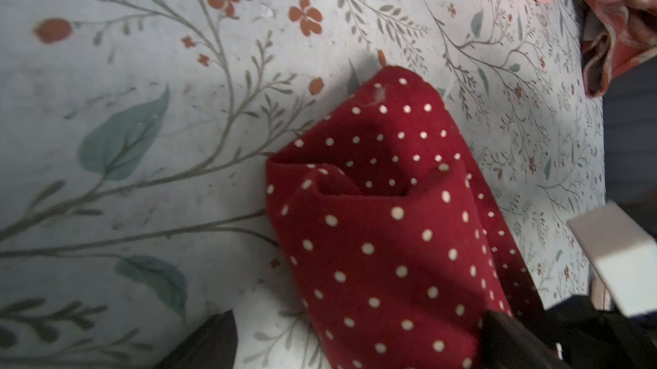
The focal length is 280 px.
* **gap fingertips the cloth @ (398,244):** 4cm
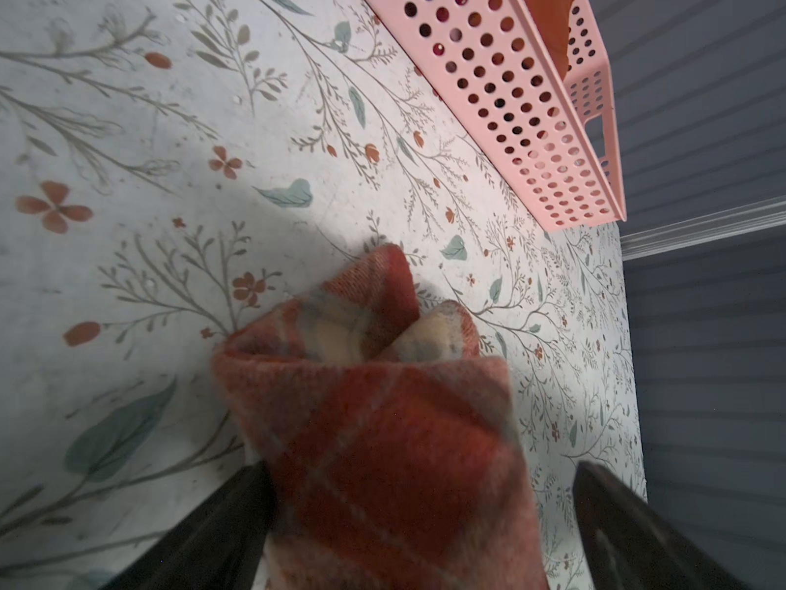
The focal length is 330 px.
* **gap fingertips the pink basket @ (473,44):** 25cm
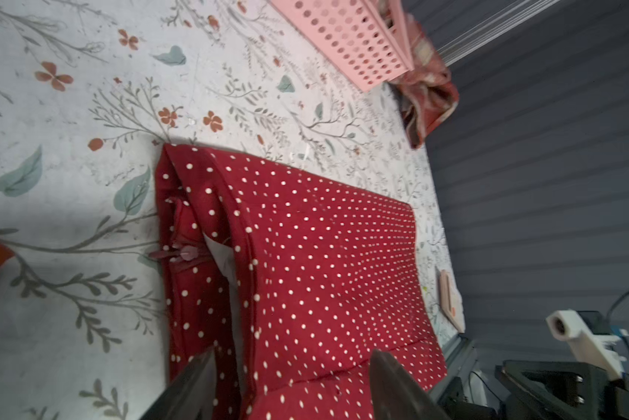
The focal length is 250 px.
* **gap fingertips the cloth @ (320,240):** 15cm
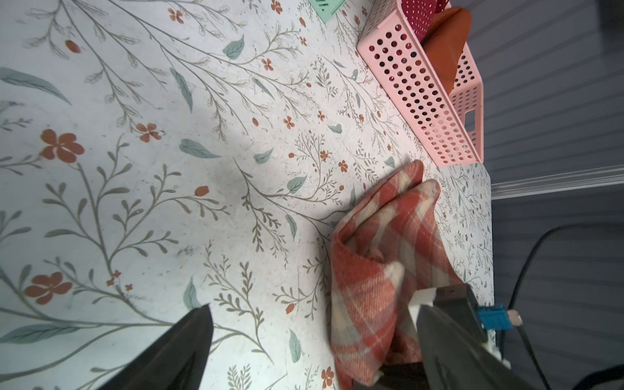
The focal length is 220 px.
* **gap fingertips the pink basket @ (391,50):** 37cm
